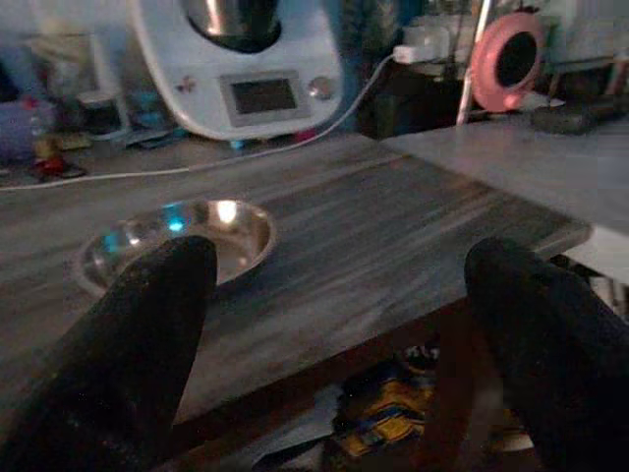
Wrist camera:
Ranking point [278, 94] and the dark wooden bench seen at [373, 237] by depth, the farther comes out as point [278, 94].
The steel bowl seen at [232, 244] and the dark wooden bench seen at [373, 237] are 122 millimetres apart.
Comparing how far point [385, 86] and point [445, 248] are from the camera, the farther is point [385, 86].
Of the steel bowl seen at [232, 244] and point [497, 251], the shallower in depth is point [497, 251].
Point [428, 156] lies at roughly 527 millimetres from the camera.
The camera is separated from point [297, 323] by 260 millimetres.
The depth of point [246, 181] is 464 millimetres.
